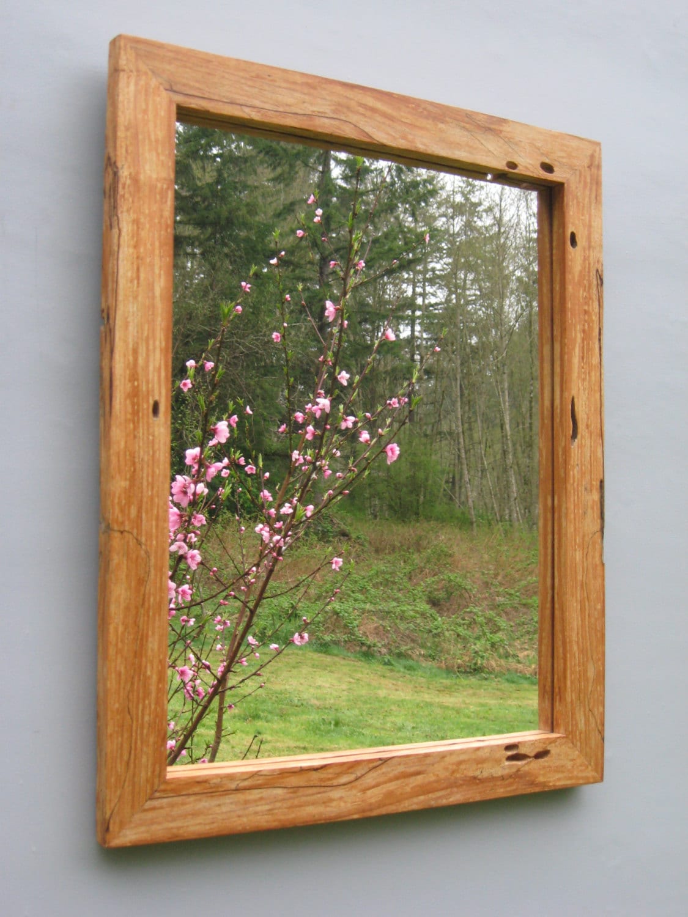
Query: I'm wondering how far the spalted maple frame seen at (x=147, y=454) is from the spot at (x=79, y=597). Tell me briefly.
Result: Straight-line distance, the spot at (x=79, y=597) to the spalted maple frame seen at (x=147, y=454): 14 cm.
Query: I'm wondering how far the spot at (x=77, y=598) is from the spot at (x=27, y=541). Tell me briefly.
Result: Straight-line distance, the spot at (x=27, y=541) to the spot at (x=77, y=598): 7 cm.
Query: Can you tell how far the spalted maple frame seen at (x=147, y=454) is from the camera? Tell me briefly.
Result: The range from the camera to the spalted maple frame seen at (x=147, y=454) is 118 cm.
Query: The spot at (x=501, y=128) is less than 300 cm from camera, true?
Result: Yes.
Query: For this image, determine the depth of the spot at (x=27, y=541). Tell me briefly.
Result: In this image, the depth of the spot at (x=27, y=541) is roughly 117 cm.
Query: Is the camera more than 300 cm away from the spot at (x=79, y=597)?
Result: No.
